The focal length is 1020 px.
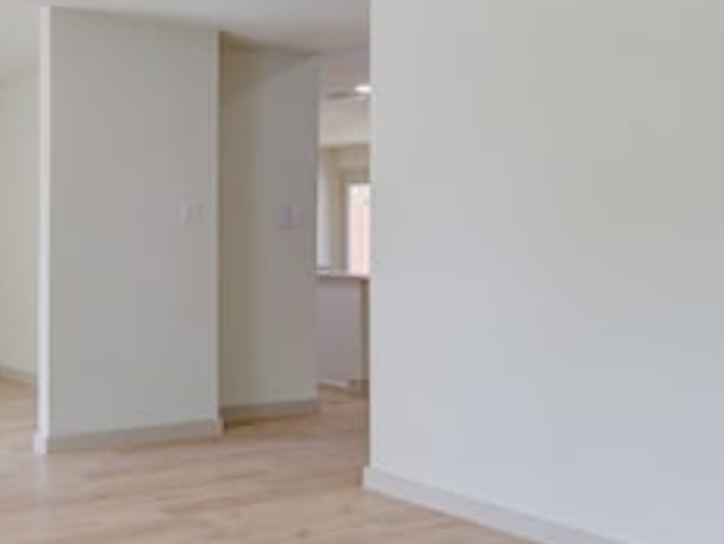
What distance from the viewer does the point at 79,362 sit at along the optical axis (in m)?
5.35

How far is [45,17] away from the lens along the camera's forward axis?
5221mm

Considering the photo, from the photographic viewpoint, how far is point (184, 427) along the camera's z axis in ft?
19.1

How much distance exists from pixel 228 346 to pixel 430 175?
237 cm

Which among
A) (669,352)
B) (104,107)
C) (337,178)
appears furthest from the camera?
(337,178)

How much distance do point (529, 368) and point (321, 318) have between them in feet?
13.2

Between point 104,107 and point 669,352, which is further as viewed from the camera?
point 104,107

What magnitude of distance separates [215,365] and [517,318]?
2.32 metres

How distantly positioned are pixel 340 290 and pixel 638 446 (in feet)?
14.1

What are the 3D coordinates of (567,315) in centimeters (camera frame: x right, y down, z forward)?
(74, 15, 404)

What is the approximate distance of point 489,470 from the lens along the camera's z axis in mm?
4359

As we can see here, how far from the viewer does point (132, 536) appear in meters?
3.94

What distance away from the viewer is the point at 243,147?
650cm

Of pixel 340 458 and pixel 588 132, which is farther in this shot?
pixel 340 458

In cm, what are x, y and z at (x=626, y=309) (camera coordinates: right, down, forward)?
(90, 12, 385)

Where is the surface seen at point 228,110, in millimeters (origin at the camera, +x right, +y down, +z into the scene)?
(-867, -1040, 6440)

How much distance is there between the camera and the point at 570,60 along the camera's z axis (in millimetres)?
3986

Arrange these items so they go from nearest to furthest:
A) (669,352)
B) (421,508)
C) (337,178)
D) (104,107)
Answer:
(669,352)
(421,508)
(104,107)
(337,178)

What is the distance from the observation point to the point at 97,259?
5432 mm

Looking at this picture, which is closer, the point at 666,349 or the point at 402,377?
the point at 666,349

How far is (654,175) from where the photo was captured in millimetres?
3752

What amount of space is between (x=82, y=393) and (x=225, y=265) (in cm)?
142

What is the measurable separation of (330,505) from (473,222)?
1.36m
